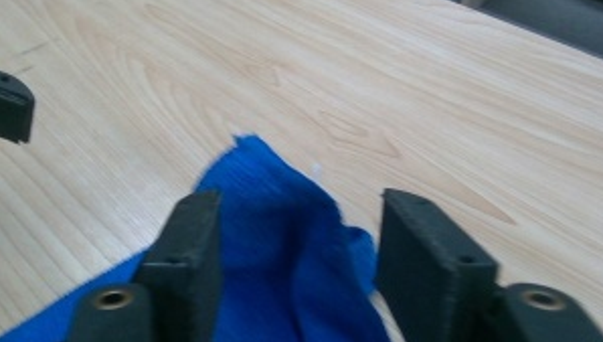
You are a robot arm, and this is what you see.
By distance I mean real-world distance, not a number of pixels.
Input: Any idea how far the spot at (108, 108) is from the spot at (517, 140)? Tell me briefly.
Output: Straight line: 0.265 meters.
Input: camera to the spot at (233, 88) longer than camera to the spot at (284, 253)? True or false?
Output: true
Input: Depth check: which is nearer the camera, the spot at (96, 219) or the spot at (517, 140)? Tell me briefly.
Output: The spot at (96, 219), I think.
Input: Depth of the spot at (517, 134) from the viewer? Tell me briefly.
Output: Roughly 0.291 meters.
Input: What distance is there between the spot at (284, 253) and the spot at (517, 134)? Tell me briefly.
Output: Close to 0.193 meters.
Input: What's the depth of the spot at (108, 108) in this frame? Tell me briefly.
Output: Approximately 0.286 meters.
Input: What's the camera's distance to the spot at (438, 177)? Tell me briefly.
Output: Around 0.264 meters.
